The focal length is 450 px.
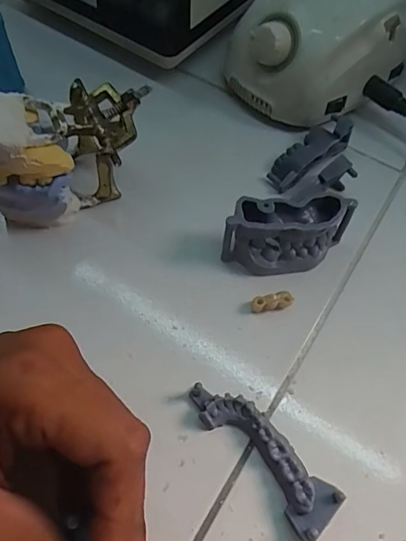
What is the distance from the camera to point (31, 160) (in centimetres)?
24.8

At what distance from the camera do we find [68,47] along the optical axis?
39.8 cm

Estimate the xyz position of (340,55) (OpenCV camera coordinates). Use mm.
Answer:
(97, -152, 313)

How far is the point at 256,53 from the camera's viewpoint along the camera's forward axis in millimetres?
319

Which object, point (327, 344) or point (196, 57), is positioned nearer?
point (327, 344)

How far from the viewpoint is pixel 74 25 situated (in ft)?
1.240

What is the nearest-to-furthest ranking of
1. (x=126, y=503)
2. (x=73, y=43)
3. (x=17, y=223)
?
(x=126, y=503)
(x=17, y=223)
(x=73, y=43)

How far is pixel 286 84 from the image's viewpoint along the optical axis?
1.073ft

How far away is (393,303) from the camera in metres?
0.286

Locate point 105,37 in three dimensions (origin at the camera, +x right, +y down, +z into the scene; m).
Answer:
(-0.080, -0.194, 0.365)

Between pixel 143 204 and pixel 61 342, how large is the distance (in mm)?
146

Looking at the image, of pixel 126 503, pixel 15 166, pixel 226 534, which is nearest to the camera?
pixel 126 503

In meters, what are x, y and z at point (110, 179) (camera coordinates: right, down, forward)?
(-0.060, -0.060, 0.290)

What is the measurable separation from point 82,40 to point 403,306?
0.337 m

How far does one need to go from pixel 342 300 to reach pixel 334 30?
0.188m

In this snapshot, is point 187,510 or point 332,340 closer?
point 187,510

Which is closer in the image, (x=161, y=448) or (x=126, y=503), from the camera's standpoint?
(x=126, y=503)

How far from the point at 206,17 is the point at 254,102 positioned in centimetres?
8.1

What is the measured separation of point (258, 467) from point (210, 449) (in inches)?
1.04

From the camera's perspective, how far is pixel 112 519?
165mm

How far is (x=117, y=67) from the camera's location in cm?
38.6

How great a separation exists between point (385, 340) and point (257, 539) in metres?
0.133

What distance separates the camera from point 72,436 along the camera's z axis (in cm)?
16.1
